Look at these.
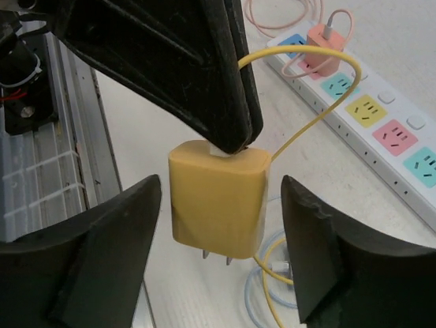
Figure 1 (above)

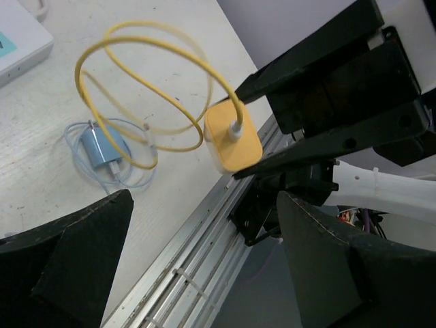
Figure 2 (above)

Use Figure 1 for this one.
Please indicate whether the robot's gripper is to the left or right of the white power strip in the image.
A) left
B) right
A
